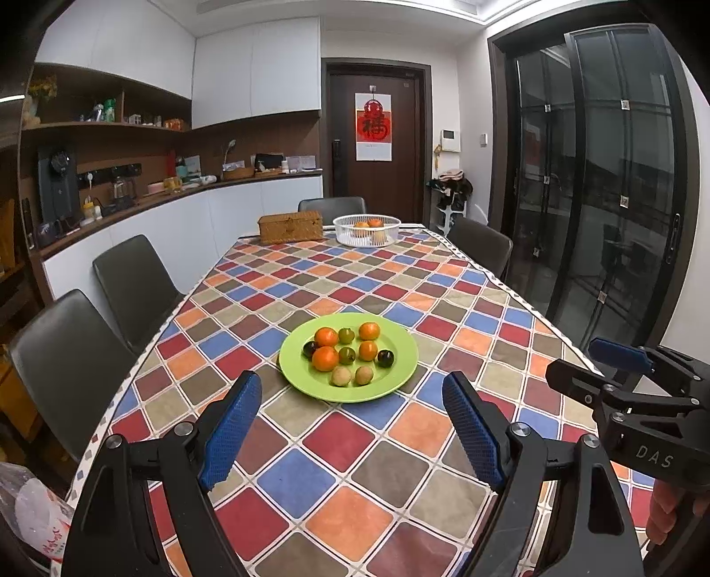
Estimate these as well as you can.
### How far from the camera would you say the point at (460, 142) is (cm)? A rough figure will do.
203 cm

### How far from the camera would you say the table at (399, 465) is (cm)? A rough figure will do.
27 cm

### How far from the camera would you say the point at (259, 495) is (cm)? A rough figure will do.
23 cm

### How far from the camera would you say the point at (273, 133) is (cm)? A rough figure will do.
187 cm

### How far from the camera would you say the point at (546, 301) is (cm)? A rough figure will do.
146 cm

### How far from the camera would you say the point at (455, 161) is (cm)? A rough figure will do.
213 cm

